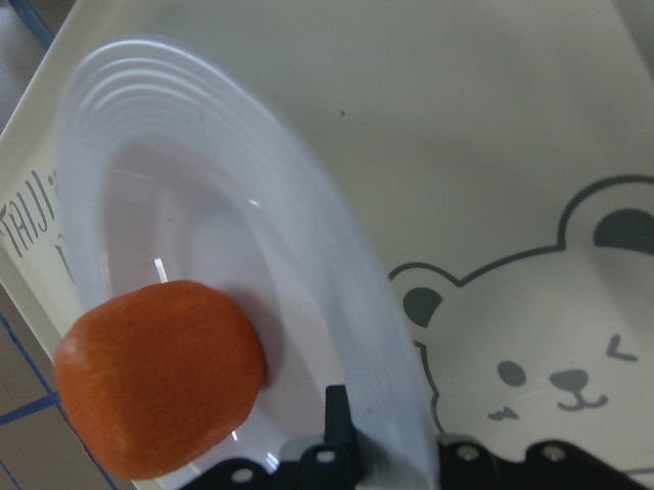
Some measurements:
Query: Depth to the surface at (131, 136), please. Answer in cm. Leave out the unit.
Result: 16.4
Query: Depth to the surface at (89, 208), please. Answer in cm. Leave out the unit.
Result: 20.2
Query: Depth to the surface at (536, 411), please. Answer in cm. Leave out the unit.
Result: 16.8
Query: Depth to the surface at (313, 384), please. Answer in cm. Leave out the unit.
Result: 19.9
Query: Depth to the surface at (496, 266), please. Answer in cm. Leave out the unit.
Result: 15.6
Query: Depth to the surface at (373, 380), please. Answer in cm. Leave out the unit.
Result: 11.8
